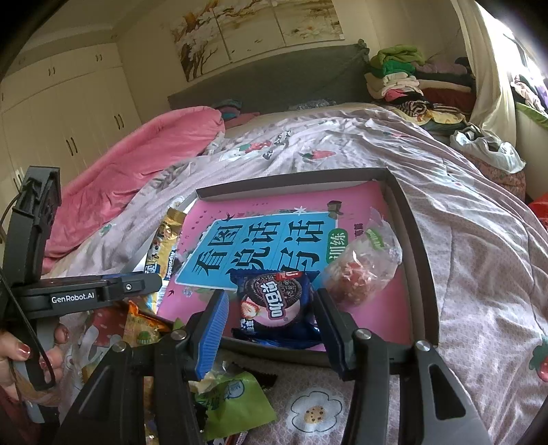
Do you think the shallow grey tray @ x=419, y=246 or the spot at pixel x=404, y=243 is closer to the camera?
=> shallow grey tray @ x=419, y=246
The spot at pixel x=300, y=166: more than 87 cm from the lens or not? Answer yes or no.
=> No.
